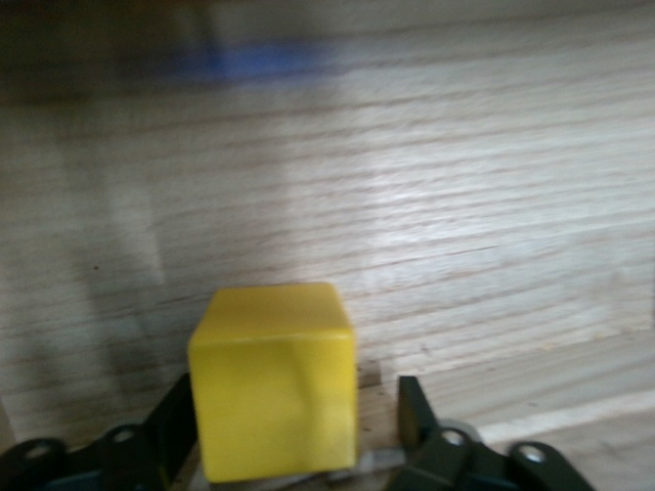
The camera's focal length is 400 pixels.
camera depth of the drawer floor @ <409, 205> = 0.168 meters
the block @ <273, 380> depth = 0.118 meters
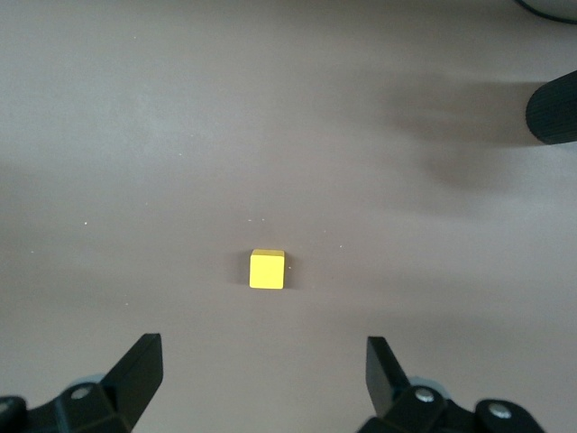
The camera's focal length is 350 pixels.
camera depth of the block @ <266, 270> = 0.515 meters
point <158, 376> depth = 0.147 meters
